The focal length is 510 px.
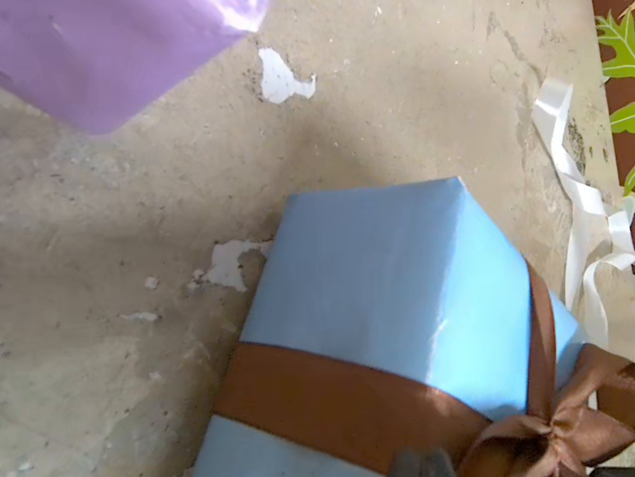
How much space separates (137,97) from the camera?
0.13 meters

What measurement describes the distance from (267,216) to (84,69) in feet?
0.29

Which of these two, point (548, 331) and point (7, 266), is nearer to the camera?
point (7, 266)

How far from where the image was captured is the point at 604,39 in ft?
2.11

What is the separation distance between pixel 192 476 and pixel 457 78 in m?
0.25

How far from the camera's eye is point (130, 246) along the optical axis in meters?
0.17

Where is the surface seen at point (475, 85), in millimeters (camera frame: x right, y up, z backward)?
(108, 98, -331)

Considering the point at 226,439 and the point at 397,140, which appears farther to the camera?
the point at 397,140

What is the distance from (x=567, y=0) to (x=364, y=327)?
0.52 meters

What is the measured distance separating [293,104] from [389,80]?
7.3 cm

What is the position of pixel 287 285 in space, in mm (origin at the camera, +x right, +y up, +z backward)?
(-8, -13, -172)

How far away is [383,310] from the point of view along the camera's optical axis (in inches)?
5.53

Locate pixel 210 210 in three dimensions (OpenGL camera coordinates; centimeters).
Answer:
(-3.4, 1.0, -18.5)

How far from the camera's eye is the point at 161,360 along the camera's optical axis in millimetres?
170

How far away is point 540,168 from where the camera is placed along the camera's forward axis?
0.40 m

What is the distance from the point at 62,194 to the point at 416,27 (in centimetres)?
20.7

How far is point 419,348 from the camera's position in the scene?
131mm

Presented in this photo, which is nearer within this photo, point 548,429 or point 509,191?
point 548,429

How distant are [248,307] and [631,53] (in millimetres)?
674

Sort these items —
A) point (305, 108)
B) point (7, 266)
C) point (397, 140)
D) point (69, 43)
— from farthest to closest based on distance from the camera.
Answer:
1. point (397, 140)
2. point (305, 108)
3. point (7, 266)
4. point (69, 43)

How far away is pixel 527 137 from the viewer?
1.267 ft

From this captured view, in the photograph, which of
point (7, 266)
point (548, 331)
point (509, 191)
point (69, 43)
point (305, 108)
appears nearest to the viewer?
point (69, 43)

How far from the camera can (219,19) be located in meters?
0.10
